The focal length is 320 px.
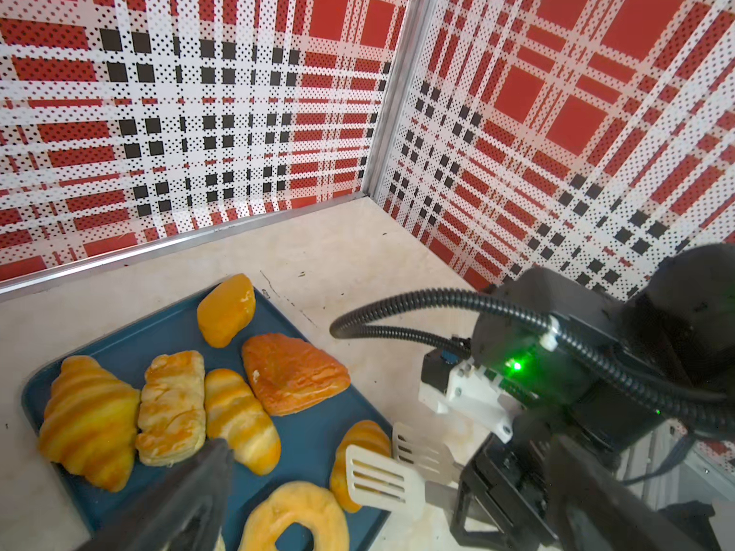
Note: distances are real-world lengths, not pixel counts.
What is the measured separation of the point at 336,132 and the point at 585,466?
733 millimetres

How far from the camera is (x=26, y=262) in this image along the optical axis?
0.49m

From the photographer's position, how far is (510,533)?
21.8cm

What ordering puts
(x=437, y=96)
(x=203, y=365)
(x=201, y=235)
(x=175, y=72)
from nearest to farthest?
(x=203, y=365) → (x=175, y=72) → (x=201, y=235) → (x=437, y=96)

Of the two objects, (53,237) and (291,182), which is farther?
(291,182)

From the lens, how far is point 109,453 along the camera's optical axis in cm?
32.6

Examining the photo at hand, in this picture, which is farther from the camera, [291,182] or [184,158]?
[291,182]

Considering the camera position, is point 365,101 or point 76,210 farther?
point 365,101

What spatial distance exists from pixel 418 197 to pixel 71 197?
2.080 ft

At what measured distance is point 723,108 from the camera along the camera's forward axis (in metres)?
0.40

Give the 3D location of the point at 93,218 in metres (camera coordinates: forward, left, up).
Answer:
(0.514, 0.408, 0.080)

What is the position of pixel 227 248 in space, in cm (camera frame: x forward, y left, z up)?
(59.2, 24.5, 4.4)

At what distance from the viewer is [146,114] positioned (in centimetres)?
47.1

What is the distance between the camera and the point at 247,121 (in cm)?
57.6

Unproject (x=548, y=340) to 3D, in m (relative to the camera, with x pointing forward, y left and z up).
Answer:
(0.169, -0.099, -0.033)

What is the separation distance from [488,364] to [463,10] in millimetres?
654

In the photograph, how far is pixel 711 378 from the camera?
0.14m

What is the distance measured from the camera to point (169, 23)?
42.0cm

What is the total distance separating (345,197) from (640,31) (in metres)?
0.62

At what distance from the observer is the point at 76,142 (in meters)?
0.44

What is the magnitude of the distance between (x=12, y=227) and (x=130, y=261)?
0.418 feet

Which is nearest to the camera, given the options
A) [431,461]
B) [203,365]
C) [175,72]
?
[431,461]

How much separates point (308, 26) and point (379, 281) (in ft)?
1.38
